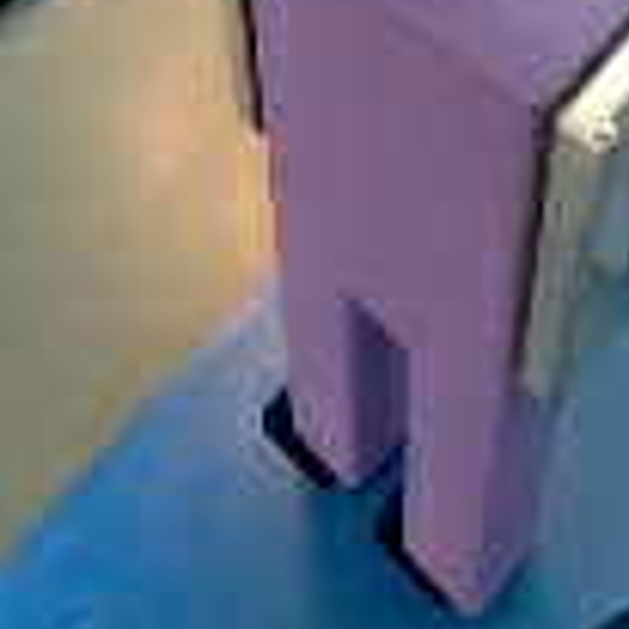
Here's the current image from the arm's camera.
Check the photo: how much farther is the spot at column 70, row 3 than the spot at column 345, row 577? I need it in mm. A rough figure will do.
185 mm
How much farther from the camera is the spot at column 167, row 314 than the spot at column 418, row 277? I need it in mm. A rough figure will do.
155 mm
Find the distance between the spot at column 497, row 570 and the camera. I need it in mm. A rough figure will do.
176 mm
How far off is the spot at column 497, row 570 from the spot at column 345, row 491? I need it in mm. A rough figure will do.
39 mm
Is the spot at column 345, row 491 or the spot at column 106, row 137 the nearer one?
the spot at column 345, row 491
